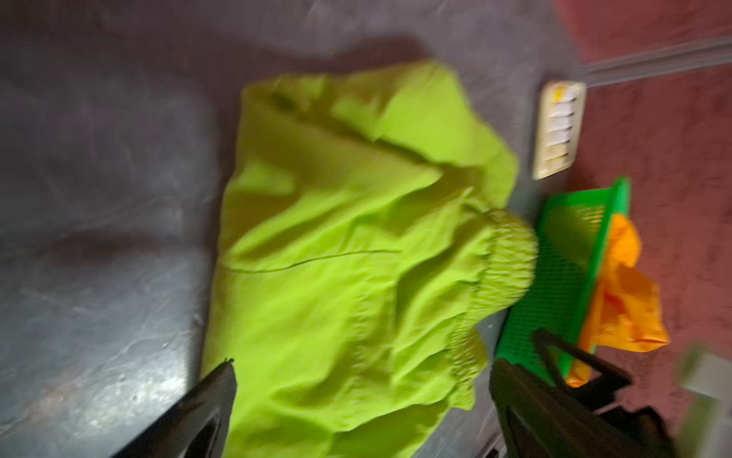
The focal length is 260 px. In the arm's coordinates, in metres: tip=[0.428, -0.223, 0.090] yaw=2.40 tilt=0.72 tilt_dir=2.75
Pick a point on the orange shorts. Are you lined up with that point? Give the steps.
Orange shorts: at (622, 302)
Where the gripper would land if lowered straight down: (294, 310)
Offset right in the picture ≈ 0.414 m
Offset up in the picture ≈ -0.101 m (as if seen from straight overhead; perspective puts the point's pixel above the landing spot)
Picture right, in the arm's axes = (cos(yaw), sin(yaw)) = (cos(2.40), sin(2.40)) = (-0.737, 0.675)
Picture up, in the arm's axes = (-sin(yaw), cos(yaw)) = (-0.675, -0.737)
Move = offset right · picture right + offset up · picture up = 0.414 · (-0.737, 0.675) + (-0.101) · (-0.675, -0.737) = (-0.237, 0.354) m
Target = tip + move = (0.428, -0.223) + (-0.237, 0.354) = (0.191, 0.131) m
Length of the move = √((-0.237)² + 0.354²) = 0.426 m
Lined up (within 0.02 m)? 0.426 ≥ 0.02, so no
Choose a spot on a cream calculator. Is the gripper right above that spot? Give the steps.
Cream calculator: at (559, 131)
Where the gripper would land if lowered straight down: (294, 310)
Offset right in the picture ≈ 0.430 m
Offset up in the picture ≈ 0.111 m
Picture right, in the arm's axes = (cos(yaw), sin(yaw)) = (cos(2.40), sin(2.40)) = (-0.737, 0.675)
Picture up, in the arm's axes = (-sin(yaw), cos(yaw)) = (-0.675, -0.737)
Move = offset right · picture right + offset up · picture up = 0.430 · (-0.737, 0.675) + 0.111 · (-0.675, -0.737) = (-0.392, 0.208) m
Target = tip + move = (0.428, -0.223) + (-0.392, 0.208) = (0.036, -0.015) m
Length of the move = √((-0.392)² + 0.208²) = 0.444 m
Lined up (within 0.02 m)? 0.444 ≥ 0.02, so no
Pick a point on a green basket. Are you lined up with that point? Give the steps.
Green basket: at (555, 278)
Where the gripper would land if lowered straight down: (294, 310)
Offset right in the picture ≈ 0.409 m
Offset up in the picture ≈ -0.093 m (as if seen from straight overhead; perspective puts the point's pixel above the landing spot)
Picture right, in the arm's axes = (cos(yaw), sin(yaw)) = (cos(2.40), sin(2.40)) = (-0.737, 0.675)
Picture up, in the arm's axes = (-sin(yaw), cos(yaw)) = (-0.675, -0.737)
Move = offset right · picture right + offset up · picture up = 0.409 · (-0.737, 0.675) + (-0.093) · (-0.675, -0.737) = (-0.239, 0.345) m
Target = tip + move = (0.428, -0.223) + (-0.239, 0.345) = (0.189, 0.122) m
Length of the move = √((-0.239)² + 0.345²) = 0.420 m
Lined up (within 0.02 m)? 0.420 ≥ 0.02, so no
